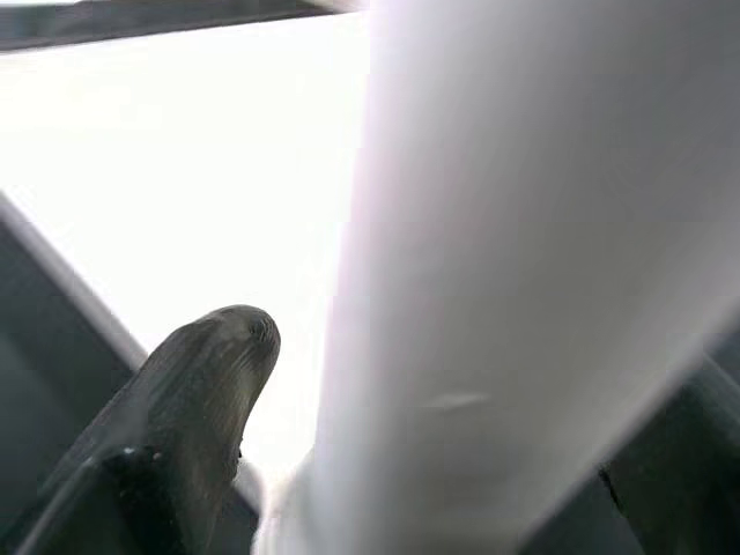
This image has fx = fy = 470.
I need the actual distance from point (470, 54) to point (183, 352), not the on-screen one. (Unit: inches) Roughly is fine. It's about 3 inches.
I want to know how far point (627, 43) is from point (485, 124). (Unit: inches) Roughly is fine. Roughly 1 inch in a straight line.
Compute the depth of point (485, 124) in camera coordinates. (Unit: inches) Roughly is fine. Close to 3 inches.
Tell me how far into the scene point (470, 54) sits, measured from the camera. (Unit: inches) Roughly is fine. 4 inches or so.
